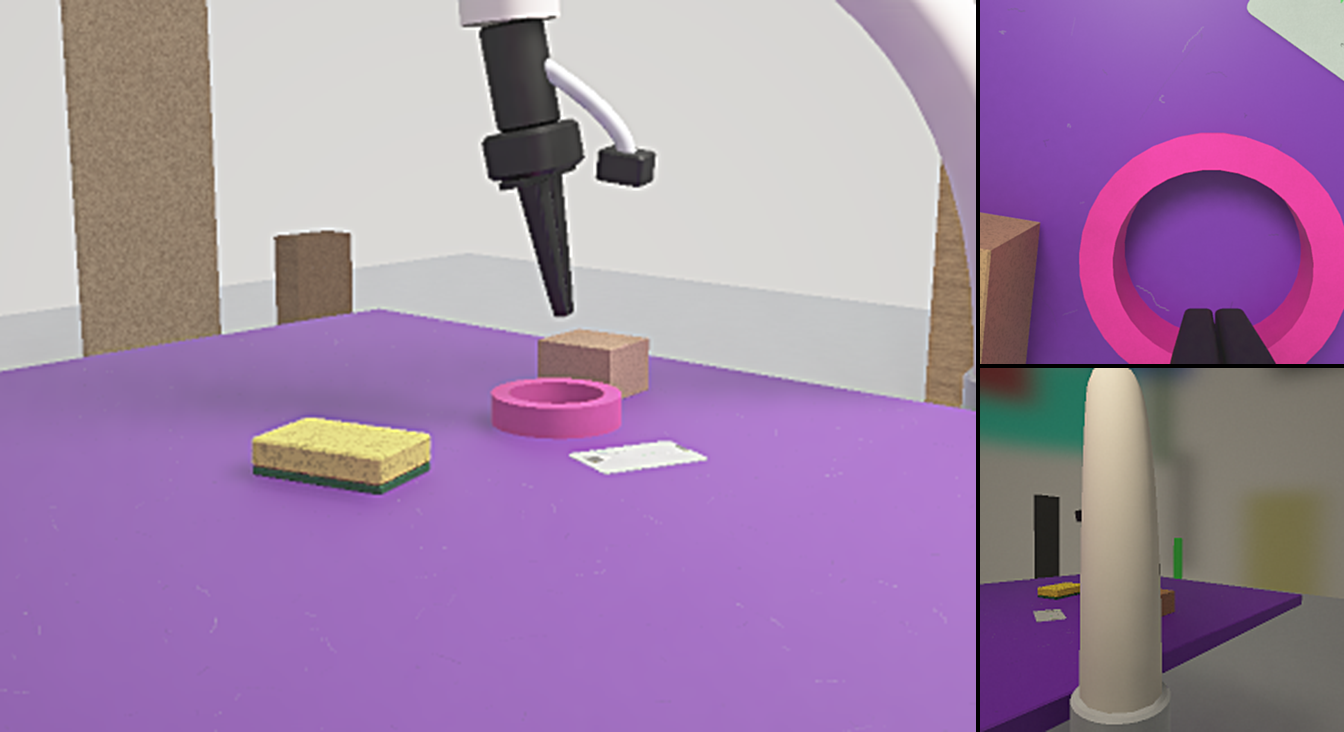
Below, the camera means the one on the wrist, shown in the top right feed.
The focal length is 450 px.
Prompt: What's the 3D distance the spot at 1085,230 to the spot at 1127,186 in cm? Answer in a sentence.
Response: My estimate is 2.4 centimeters.

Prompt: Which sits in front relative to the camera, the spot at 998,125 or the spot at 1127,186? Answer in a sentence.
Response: It looks like the spot at 1127,186 is nearer.

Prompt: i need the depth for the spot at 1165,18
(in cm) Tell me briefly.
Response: 18.3 centimeters.

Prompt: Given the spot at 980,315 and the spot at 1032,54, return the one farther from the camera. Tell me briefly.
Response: The spot at 1032,54.

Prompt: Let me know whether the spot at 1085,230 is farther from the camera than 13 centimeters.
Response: yes

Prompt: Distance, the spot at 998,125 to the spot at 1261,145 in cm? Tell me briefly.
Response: Best guess: 11.4 centimeters.

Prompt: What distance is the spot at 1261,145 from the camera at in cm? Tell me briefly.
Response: Depth: 16.2 centimeters.

